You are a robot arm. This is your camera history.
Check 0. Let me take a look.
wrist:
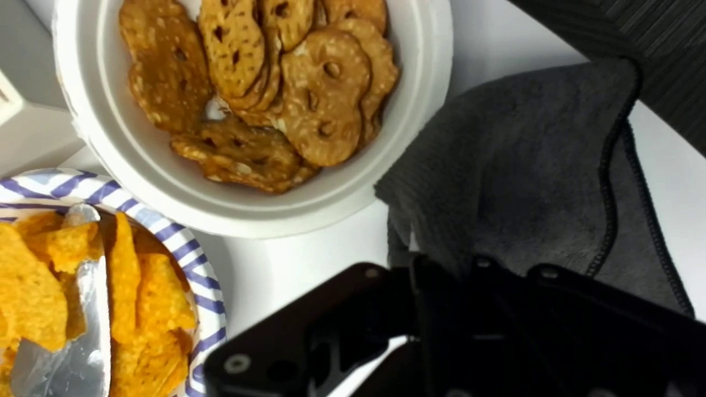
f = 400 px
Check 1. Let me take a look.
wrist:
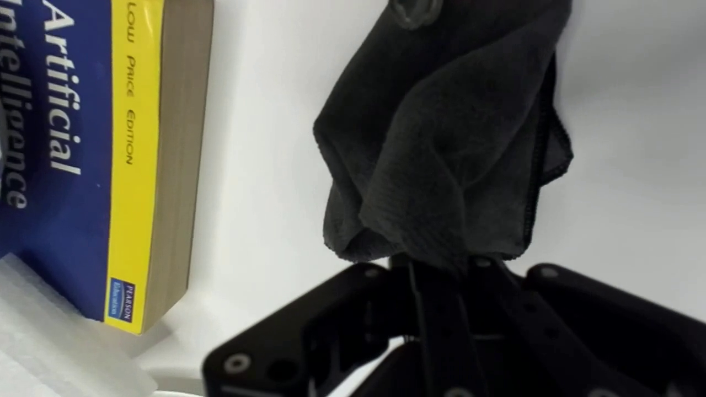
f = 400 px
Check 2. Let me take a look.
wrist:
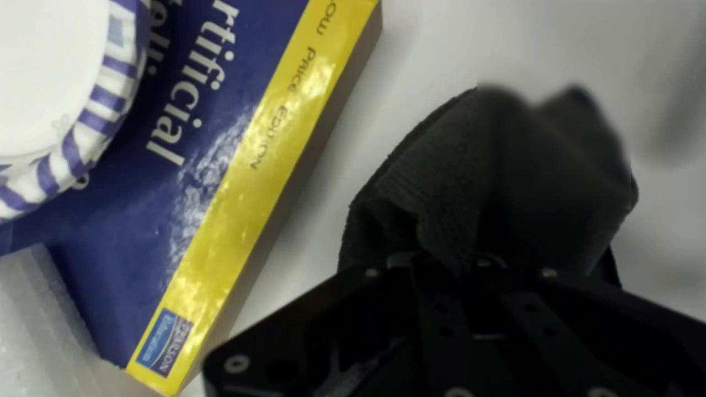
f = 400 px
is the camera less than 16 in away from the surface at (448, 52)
yep
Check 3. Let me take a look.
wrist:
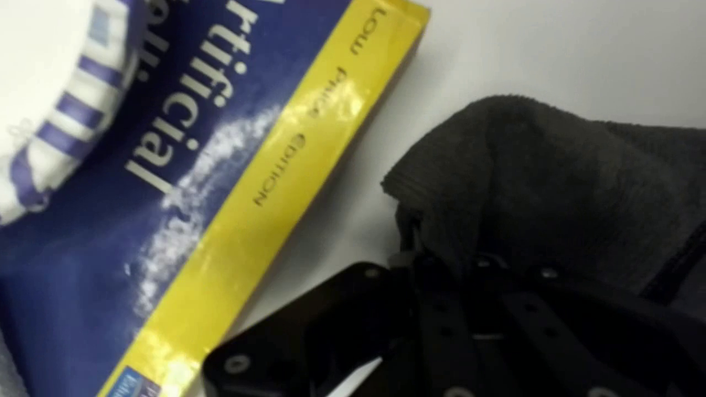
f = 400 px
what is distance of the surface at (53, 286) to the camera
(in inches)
5.2
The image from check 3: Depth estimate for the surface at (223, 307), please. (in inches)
5.3
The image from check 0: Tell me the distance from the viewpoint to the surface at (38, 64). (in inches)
7.2
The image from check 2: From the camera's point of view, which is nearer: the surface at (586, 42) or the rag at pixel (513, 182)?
rag at pixel (513, 182)
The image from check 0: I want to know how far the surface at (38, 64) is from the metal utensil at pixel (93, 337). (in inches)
5.1
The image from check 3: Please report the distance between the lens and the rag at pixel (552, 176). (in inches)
5.6
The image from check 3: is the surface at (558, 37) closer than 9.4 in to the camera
yep
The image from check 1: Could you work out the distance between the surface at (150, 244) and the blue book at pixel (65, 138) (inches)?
2.6
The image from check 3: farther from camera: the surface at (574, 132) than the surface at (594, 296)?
yep
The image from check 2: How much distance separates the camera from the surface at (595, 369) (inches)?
3.0
